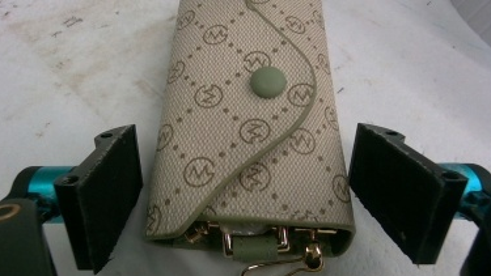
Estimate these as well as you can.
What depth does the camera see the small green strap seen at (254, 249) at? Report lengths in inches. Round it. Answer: around 3 in
